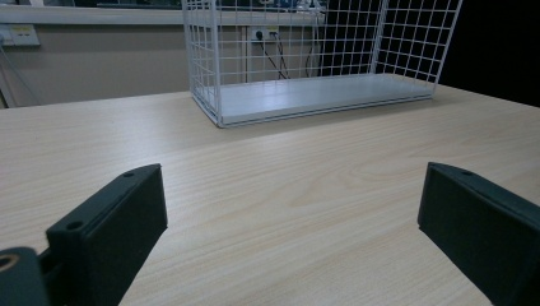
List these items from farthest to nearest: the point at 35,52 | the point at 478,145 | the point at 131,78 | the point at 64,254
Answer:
the point at 131,78 → the point at 35,52 → the point at 478,145 → the point at 64,254

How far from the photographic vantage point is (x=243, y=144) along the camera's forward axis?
0.306 meters

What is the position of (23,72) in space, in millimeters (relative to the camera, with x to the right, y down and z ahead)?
(-1139, -375, 1267)

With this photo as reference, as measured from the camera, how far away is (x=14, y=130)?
0.320 meters

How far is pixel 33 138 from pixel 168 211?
22.0cm

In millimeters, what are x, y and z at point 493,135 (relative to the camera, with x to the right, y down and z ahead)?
(287, -22, 352)

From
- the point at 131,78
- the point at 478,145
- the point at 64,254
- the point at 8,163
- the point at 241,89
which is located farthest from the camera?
the point at 131,78

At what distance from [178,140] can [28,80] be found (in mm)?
1460

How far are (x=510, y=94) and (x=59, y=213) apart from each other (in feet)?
3.306

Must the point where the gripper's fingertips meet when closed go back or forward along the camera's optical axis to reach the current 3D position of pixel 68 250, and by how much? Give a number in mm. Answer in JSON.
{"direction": "back", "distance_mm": 58}

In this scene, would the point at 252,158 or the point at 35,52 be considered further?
the point at 35,52

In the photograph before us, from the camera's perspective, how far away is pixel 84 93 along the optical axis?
4.668ft

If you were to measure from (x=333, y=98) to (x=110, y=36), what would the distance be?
1.377 m

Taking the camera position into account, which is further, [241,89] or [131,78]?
[131,78]

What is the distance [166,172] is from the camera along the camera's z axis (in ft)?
0.822

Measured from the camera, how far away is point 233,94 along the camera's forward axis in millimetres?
450

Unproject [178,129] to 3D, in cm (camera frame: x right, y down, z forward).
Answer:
(-11.2, -2.9, 33.8)

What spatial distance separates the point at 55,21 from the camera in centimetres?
122.4

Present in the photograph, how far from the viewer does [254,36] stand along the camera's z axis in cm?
167.3

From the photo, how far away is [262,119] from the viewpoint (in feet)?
1.193

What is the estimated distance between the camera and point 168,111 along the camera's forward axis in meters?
0.395

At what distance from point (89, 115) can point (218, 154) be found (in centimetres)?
21.7

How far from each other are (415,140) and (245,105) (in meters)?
0.231

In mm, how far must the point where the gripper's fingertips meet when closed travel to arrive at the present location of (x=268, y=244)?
84

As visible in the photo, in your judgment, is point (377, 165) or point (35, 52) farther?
point (35, 52)

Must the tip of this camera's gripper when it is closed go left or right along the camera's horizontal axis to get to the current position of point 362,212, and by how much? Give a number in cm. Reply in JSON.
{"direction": "right", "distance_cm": 6.1}

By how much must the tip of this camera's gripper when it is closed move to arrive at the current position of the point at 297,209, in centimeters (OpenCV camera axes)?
(1.1, 3.5, 9.7)
